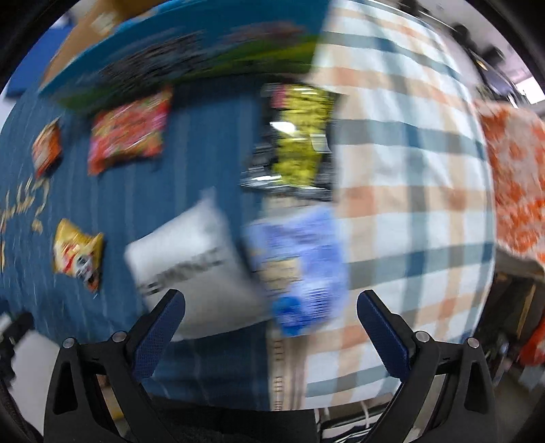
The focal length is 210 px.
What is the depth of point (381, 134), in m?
0.173
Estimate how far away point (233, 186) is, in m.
0.179
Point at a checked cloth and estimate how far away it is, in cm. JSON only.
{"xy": [408, 170], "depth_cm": 17.5}
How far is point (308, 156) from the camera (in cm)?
17.4
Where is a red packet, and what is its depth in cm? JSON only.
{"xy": [129, 133], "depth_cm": 16.6}
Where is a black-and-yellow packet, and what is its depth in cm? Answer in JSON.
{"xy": [296, 143], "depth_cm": 17.3}
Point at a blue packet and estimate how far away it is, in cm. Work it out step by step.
Position in the image: (302, 258)
Opposite edges: (264, 281), (343, 260)
Size in pixels = sqrt((343 - 264)^2 + (281 - 260)^2) = 82 px
Physical size ≈ 5.5 cm
Depth = focal length * physical size / size in pixels = 210 * 5.5 / 82 = 14.1 cm
